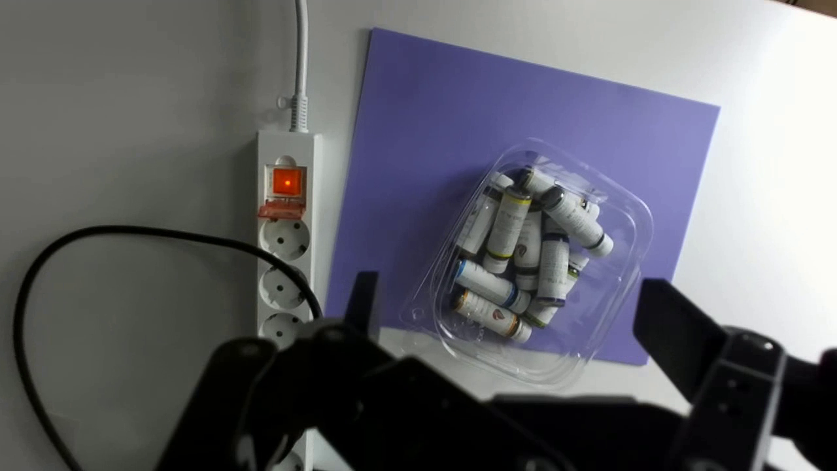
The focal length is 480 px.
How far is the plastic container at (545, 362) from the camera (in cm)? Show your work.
Actual span ≈ 21.8 cm
Edges: (479, 366), (592, 168)
Span in pixels = √((592 − 479)² + (366 − 168)²) = 228 px
Depth = focal length × actual span ÷ span in pixels = 480 × 21.8 ÷ 228 = 45.9 cm
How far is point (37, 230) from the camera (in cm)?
41.1
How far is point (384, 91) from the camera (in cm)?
41.4
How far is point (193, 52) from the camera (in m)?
0.40
